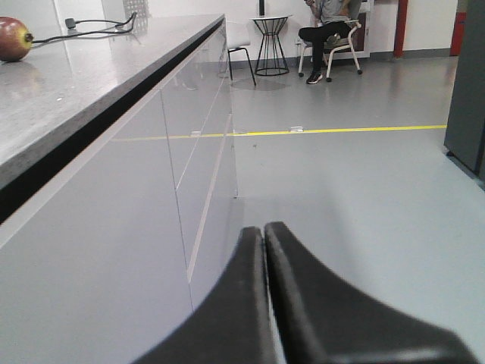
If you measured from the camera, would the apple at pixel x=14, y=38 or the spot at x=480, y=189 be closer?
The apple at pixel x=14, y=38.
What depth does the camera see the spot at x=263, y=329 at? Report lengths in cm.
6.1cm.
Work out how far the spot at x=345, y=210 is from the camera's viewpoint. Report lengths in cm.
174.9cm.
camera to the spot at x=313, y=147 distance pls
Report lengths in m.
2.452m.
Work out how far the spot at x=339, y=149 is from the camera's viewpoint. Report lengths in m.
2.408m.
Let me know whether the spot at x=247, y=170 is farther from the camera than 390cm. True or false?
False.
